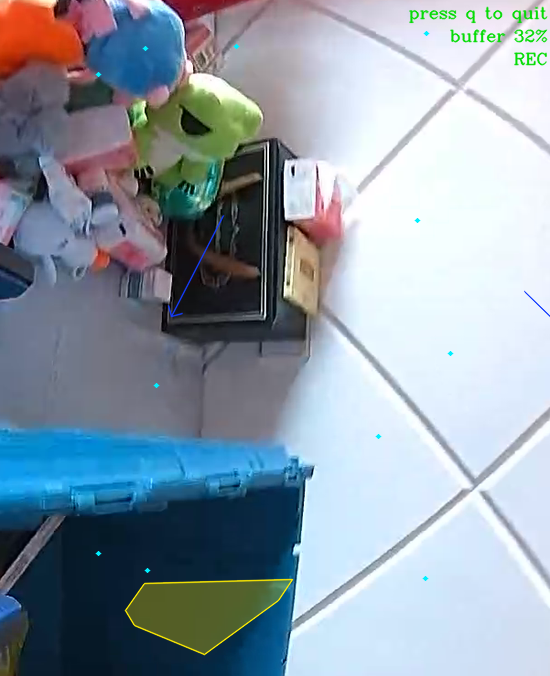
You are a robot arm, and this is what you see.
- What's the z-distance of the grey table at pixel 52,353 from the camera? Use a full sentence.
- The grey table at pixel 52,353 appears at a camera distance of 0.592 m.
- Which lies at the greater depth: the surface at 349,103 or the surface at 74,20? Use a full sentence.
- Given the surface at 349,103 and the surface at 74,20, the farther one from the lens is the surface at 349,103.
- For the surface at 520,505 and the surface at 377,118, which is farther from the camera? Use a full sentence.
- From the camera's viewpoint, the farther of the surface at 520,505 and the surface at 377,118 is the surface at 377,118.
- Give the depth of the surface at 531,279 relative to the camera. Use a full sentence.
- The camera depth at the surface at 531,279 is 0.691 m.
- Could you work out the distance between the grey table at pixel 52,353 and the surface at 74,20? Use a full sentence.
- As the crow flies, the grey table at pixel 52,353 to the surface at 74,20 is 0.361 m.
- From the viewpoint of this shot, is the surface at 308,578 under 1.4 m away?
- Yes
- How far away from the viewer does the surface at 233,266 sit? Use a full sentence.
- The surface at 233,266 is at a depth of 0.753 m.
